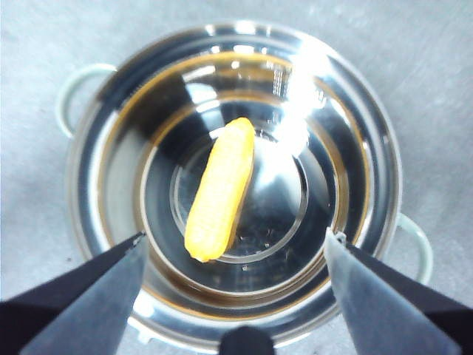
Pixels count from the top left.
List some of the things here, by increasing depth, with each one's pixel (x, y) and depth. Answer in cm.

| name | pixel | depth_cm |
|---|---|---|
| yellow corn cob | [213, 211] | 26.9 |
| stainless steel pot | [327, 152] | 29.7 |

